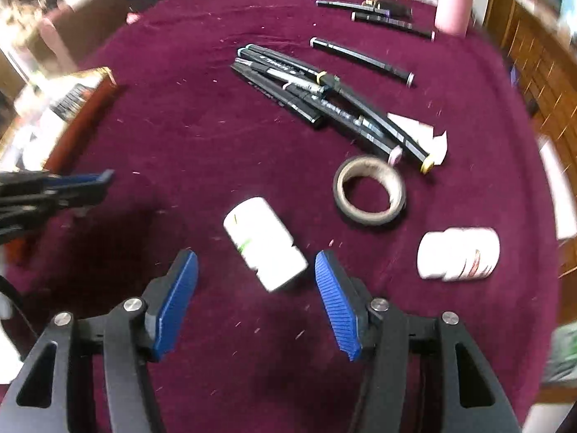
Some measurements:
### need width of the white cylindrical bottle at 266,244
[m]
0.035

